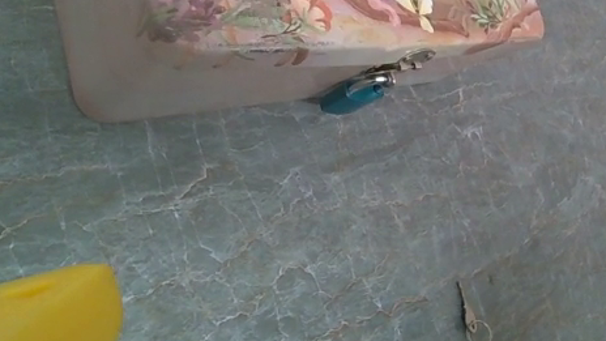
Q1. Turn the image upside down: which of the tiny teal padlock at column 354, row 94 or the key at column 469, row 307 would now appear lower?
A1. The tiny teal padlock

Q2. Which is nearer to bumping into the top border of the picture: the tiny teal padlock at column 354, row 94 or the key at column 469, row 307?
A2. The tiny teal padlock

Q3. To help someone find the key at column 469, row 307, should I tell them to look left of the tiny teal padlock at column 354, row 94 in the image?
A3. No

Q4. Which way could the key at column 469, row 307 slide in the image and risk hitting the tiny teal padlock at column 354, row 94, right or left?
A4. Left

